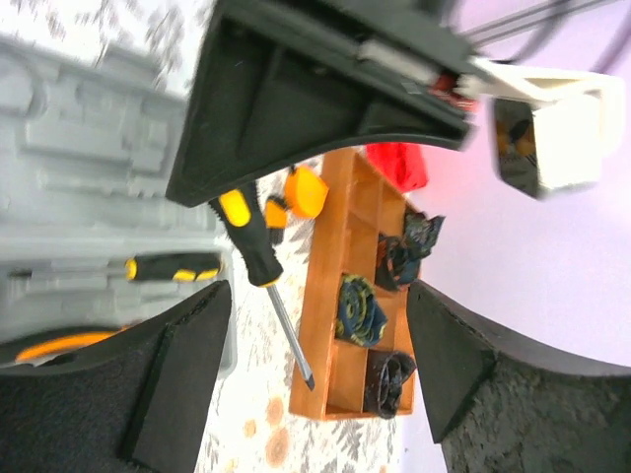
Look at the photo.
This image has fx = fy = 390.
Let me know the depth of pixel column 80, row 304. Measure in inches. approximately 10.6in
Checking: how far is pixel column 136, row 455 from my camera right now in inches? approximately 2.9in
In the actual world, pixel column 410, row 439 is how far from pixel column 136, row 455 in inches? approximately 28.1in
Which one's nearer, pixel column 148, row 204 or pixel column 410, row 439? pixel column 148, row 204
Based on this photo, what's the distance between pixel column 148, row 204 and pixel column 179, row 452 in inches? approximately 10.0in
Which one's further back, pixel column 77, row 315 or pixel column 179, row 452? pixel column 77, row 315
